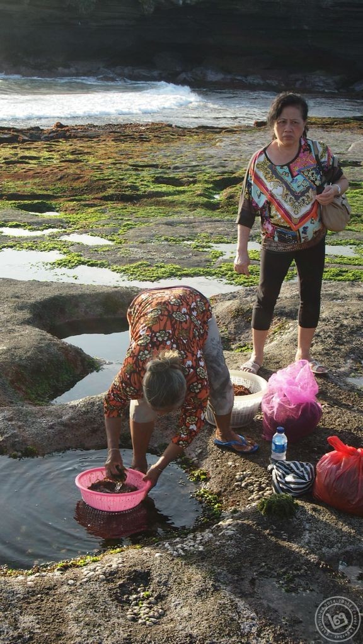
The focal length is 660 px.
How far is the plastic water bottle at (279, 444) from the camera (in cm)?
422.7
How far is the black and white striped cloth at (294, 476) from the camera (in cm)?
397.3
